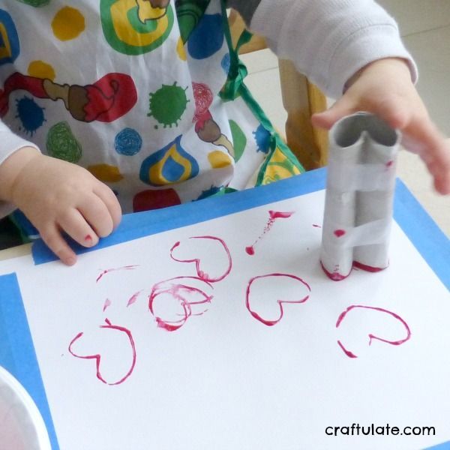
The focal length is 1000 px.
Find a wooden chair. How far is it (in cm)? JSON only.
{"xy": [293, 103], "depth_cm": 88.3}
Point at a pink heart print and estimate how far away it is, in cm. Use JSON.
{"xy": [109, 353], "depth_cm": 61.5}
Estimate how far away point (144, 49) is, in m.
0.766
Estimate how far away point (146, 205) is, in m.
0.844
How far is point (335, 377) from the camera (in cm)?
59.2
